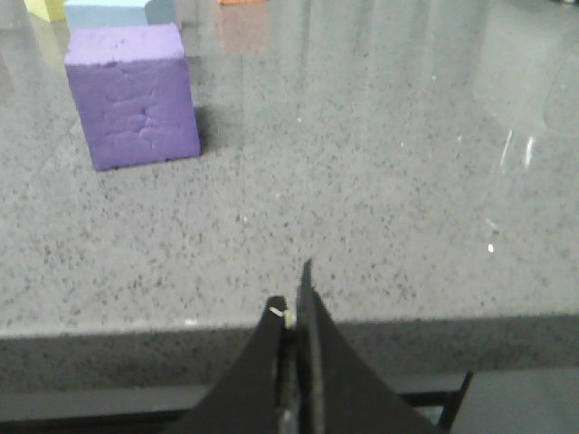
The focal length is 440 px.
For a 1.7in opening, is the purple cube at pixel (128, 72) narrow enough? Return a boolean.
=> false
